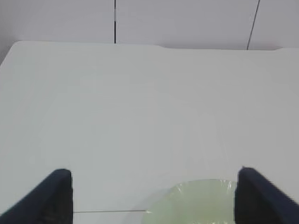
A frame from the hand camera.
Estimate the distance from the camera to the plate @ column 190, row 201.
About 49.5 centimeters.

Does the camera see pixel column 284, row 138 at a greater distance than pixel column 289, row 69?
Nope.

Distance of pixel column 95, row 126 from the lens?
About 66.9 centimeters.

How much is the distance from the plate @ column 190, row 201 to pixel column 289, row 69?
About 58.3 centimeters.

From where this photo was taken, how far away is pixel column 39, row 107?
About 70.7 centimeters.

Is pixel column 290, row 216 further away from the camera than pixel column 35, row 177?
Nope.

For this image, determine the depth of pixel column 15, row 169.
About 56.7 centimeters.

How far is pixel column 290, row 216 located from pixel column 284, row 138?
About 63.9 centimeters.

